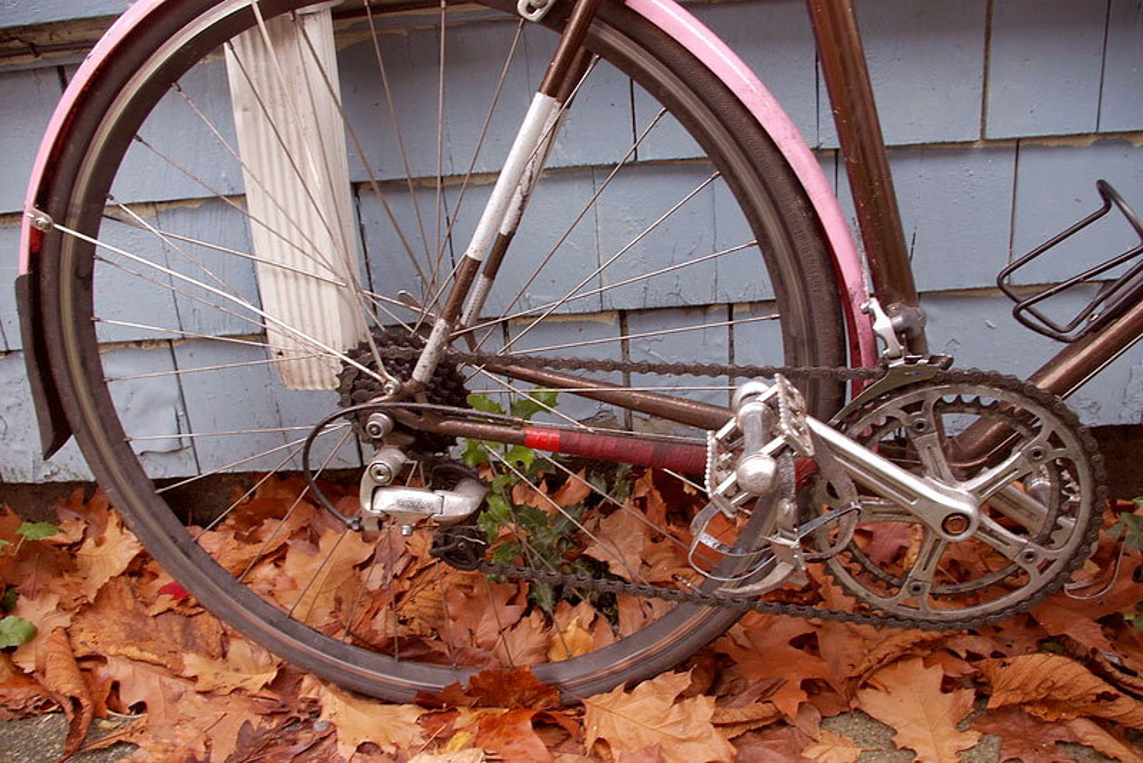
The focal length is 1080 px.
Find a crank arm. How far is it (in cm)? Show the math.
Pixel: (903, 486)
Edges: (806, 422), (975, 529)
Span in pixels = sqrt((975 - 806)**2 + (529 - 422)**2) = 200 px
Real span ~ 14.6 cm
Depth = focal length * real span / span in pixels = 1080 * 14.6 / 200 = 78.8 cm
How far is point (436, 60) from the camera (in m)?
1.029
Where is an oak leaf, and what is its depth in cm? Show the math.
Pixel: (142, 629)
Edges: (76, 616), (222, 645)
Span in pixels = sqrt((222 - 76)**2 + (645 - 616)**2) = 149 px
Real span ~ 14.5 cm
Depth = focal length * real span / span in pixels = 1080 * 14.5 / 149 = 105.1 cm
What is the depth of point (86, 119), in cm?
83.9
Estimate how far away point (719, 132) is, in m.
0.777
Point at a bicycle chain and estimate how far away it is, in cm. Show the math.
Pixel: (793, 375)
Edges: (382, 352), (1102, 500)
Span in pixels = sqrt((1102 - 382)**2 + (500 - 352)**2) = 735 px
Real span ~ 55.7 cm
Depth = focal length * real span / span in pixels = 1080 * 55.7 / 735 = 81.8 cm
